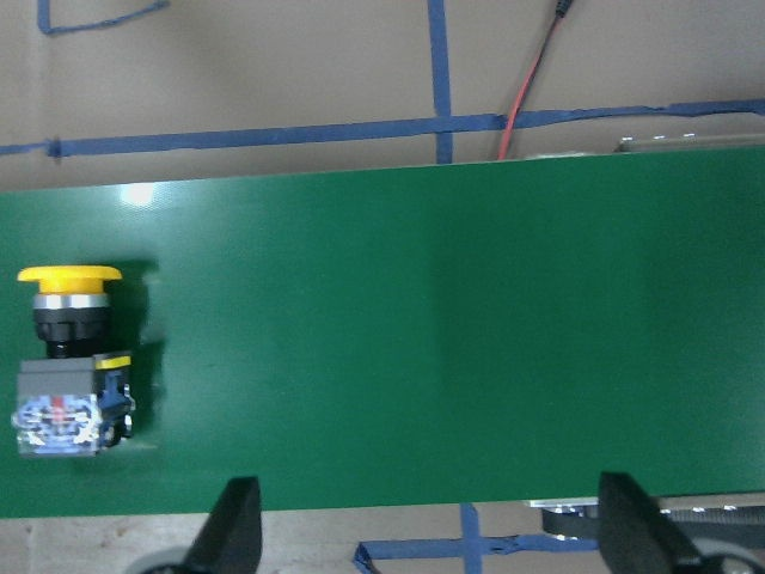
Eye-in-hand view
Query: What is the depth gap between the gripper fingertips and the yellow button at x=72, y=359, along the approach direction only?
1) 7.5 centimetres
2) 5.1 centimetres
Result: 1)
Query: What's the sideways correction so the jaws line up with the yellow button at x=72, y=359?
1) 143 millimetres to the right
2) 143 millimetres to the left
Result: 2)
